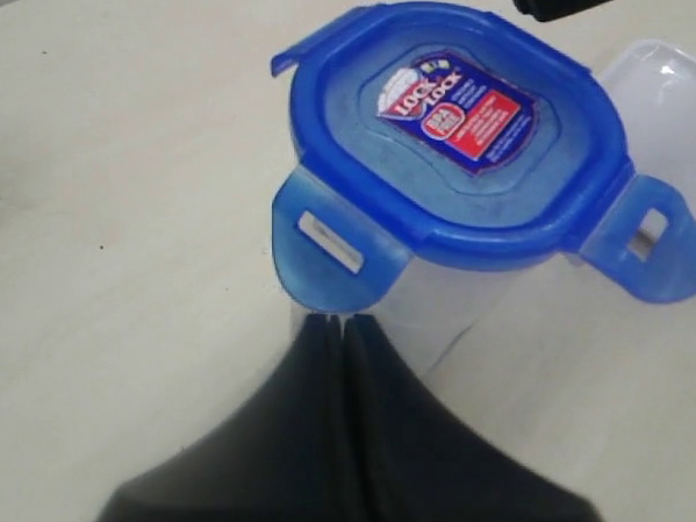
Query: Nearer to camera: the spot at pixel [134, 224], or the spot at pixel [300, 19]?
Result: The spot at pixel [134, 224]
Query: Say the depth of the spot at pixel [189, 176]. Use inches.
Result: Roughly 13.5 in
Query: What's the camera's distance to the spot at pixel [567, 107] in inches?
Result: Roughly 5.4 in
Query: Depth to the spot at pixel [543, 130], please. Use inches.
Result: Roughly 5.2 in
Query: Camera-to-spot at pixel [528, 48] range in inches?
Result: Roughly 5.7 in
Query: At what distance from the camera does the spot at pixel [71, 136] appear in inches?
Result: Roughly 13.7 in
